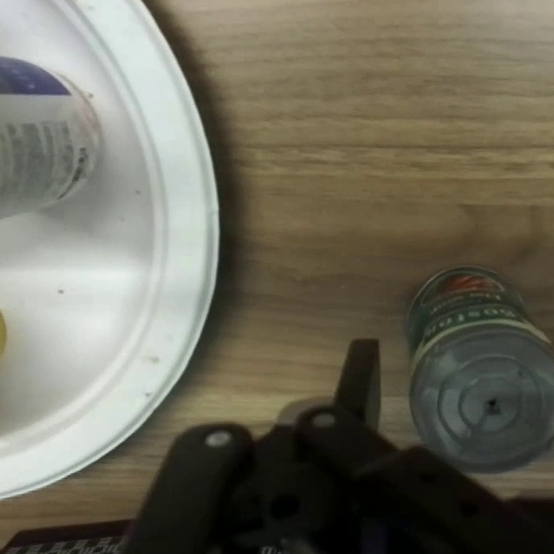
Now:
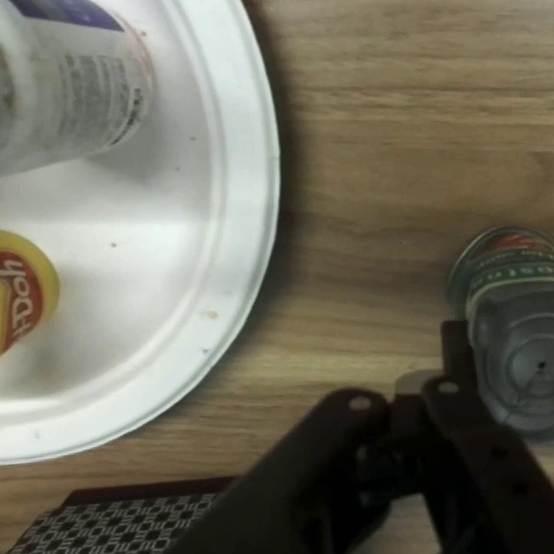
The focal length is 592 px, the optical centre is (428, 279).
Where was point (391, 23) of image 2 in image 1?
[325, 86]
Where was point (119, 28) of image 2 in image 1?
[65, 92]
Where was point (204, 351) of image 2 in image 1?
[146, 394]
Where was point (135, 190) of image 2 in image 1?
[82, 239]
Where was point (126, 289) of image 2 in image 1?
[72, 334]
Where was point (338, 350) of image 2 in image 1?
[281, 391]
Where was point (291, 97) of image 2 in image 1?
[233, 153]
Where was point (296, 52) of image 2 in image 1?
[237, 112]
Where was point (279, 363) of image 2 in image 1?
[224, 404]
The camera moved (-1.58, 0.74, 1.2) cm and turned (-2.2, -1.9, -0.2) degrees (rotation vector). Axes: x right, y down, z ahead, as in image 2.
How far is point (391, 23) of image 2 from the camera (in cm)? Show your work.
Same point in image 1: (325, 86)
Lens distortion: small
Corrected for the turn = (325, 86) rotated by (2.2, 1.9, 0.2) degrees = (345, 61)
Parallax in x = 345 - 391 = -46 px
Pixels from centre = 345 - 428 = -83 px
Depth = (focal length * move right - pixels from centre * move ahead) / parallax = (592 * (-1.58) - (-83) * 1.2) / (-46) = (-935.36 - (-99.6)) / (-46) = -835.76 / (-46) = 18.2 cm
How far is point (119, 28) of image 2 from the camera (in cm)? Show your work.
Same point in image 1: (65, 92)
Lens distortion: small
Corrected for the turn = (65, 92) rotated by (2.2, 1.9, 0.2) degrees = (88, 69)
Parallax in y = 69 - 28 = 41 px
Pixels from centre = 69 - 279 = -210 px
Depth = (focal length * move down - pixels from centre * move ahead) / parallax = (592 * 0.74 - (-210) * 1.2) / 41 = (438.08 - (-252)) / 41 = 690.08 / 41 = 16.8 cm
